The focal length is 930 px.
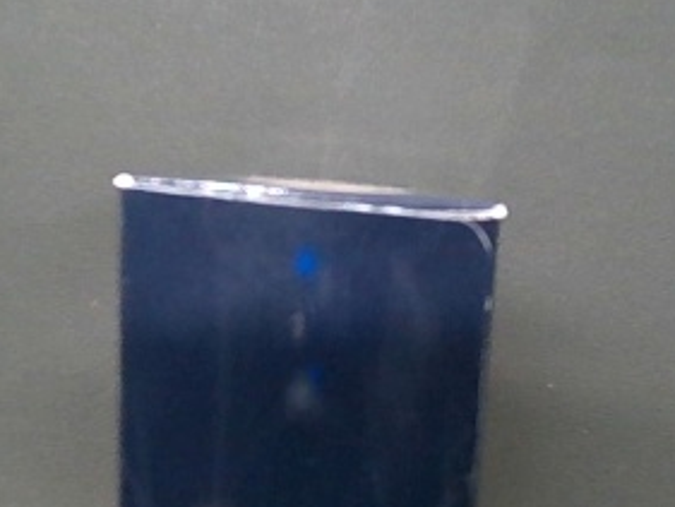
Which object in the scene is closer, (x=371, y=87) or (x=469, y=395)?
(x=469, y=395)

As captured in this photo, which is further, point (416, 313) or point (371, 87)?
point (371, 87)

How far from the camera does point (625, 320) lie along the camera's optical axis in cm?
22.0

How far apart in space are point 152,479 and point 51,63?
4.89 inches

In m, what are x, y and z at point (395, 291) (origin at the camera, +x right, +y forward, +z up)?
(0.008, 0.120, -0.005)

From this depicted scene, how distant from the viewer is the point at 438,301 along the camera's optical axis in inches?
4.71

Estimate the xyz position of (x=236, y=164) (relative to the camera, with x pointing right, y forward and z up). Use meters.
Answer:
(-0.023, 0.218, 0.020)

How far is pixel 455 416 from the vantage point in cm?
12.1

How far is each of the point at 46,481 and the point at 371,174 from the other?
108 mm

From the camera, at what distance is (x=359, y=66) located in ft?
0.708

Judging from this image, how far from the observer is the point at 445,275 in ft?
0.391

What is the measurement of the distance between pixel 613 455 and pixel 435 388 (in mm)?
120

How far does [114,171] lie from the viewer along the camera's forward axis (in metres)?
0.219

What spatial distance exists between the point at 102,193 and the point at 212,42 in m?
0.043

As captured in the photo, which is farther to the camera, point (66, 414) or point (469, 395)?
point (66, 414)

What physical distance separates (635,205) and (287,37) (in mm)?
90

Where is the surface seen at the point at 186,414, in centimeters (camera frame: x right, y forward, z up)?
(-2.0, 12.4, -2.2)

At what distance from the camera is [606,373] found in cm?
22.1

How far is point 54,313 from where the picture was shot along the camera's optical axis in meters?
0.222

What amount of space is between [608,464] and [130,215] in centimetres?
14.8

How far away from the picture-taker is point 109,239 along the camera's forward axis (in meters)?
0.220
